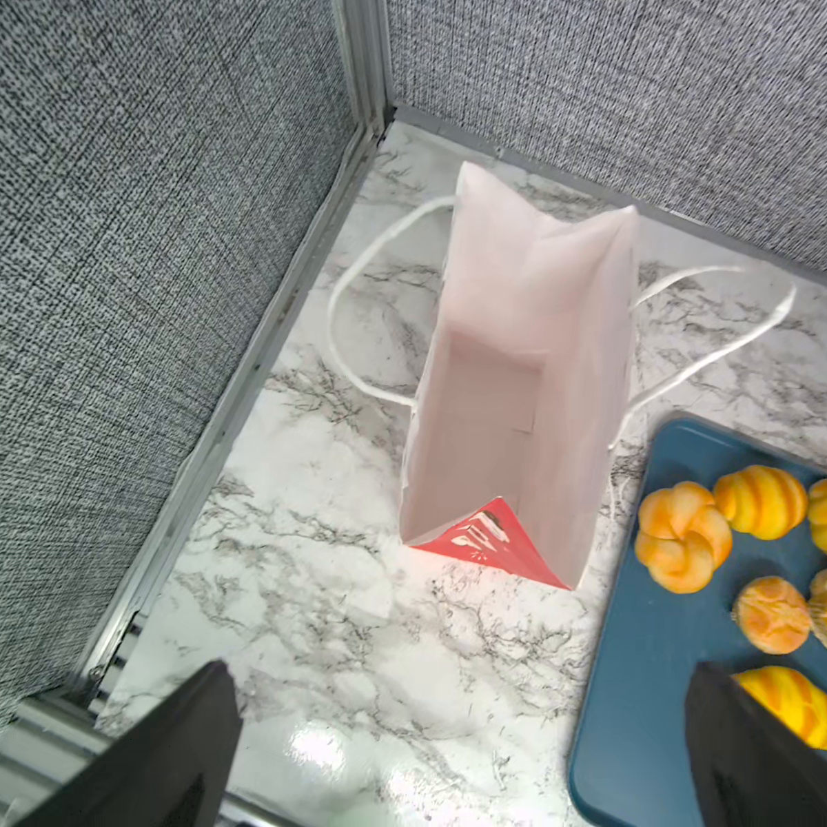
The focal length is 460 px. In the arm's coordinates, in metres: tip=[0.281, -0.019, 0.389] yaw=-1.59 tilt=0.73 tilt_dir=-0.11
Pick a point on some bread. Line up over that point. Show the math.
Bread: at (682, 541)
Going straight down, the gripper lands at: (421, 579)
Gap right in the image ≈ 0.245 m
Gap up in the image ≈ 0.034 m
Image right, in the arm's axes = (cos(yaw), sin(yaw)) = (cos(-1.59), sin(-1.59)) = (-0.019, -1.000)
Image up, in the arm's axes = (-sin(yaw), cos(yaw)) = (1.000, -0.019)
Move = gap right × image right + gap up × image up = 0.245 × (-0.019, -1.000) + 0.034 × (1.000, -0.019) = (0.029, -0.246) m
New position = tip + move = (0.281, -0.019) + (0.029, -0.246) = (0.310, -0.265) m
Distance to move = √(0.029² + (-0.246)²) = 0.248 m
Lined up before moving (within 0.02 m)? 0.248 ≥ 0.02, so no
